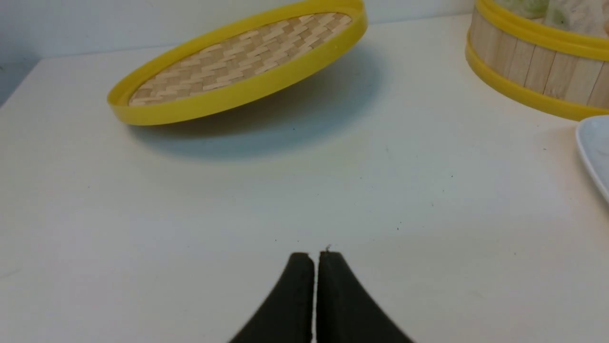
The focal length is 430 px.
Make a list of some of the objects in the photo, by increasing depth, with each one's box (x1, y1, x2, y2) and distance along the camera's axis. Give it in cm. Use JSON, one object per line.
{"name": "yellow bamboo steamer basket", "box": [466, 0, 609, 121], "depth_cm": 37.5}
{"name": "green vegetable", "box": [546, 8, 570, 30], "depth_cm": 44.5}
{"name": "yellow bamboo steamer basket", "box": [107, 0, 367, 125], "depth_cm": 48.0}

